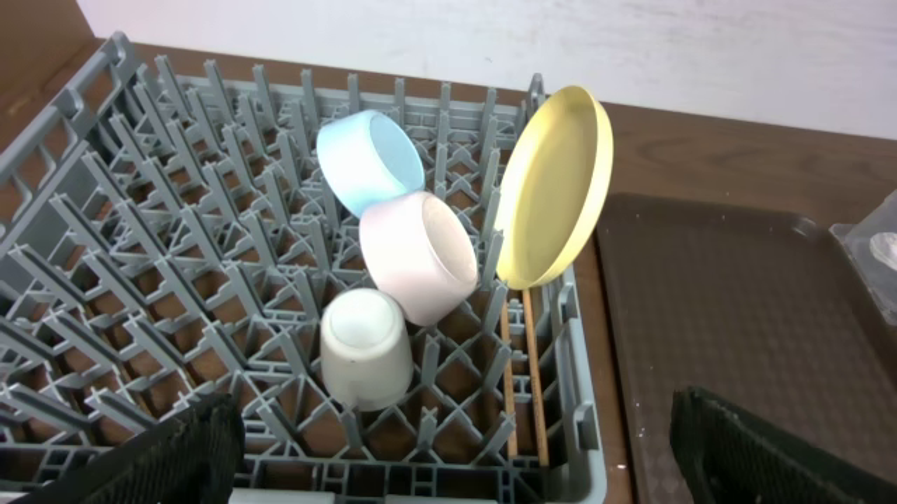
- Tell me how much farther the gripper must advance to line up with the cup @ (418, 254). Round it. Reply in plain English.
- The remaining forward travel before the fingers are even with the cup @ (418, 254) is 24 centimeters.
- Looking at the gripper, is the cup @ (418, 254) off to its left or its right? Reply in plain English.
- In the photo, the cup @ (418, 254) is found to the left of the gripper.
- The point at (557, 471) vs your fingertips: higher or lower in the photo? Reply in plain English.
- The point at (557, 471) is lower in the photo.
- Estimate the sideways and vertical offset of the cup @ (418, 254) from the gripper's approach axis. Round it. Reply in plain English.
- To center the cup @ (418, 254) on the tool axis, the gripper moves 3 centimeters to the left and 8 centimeters down.
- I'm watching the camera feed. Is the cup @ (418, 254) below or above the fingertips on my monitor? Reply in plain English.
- In the frame, the cup @ (418, 254) is above the fingertips.
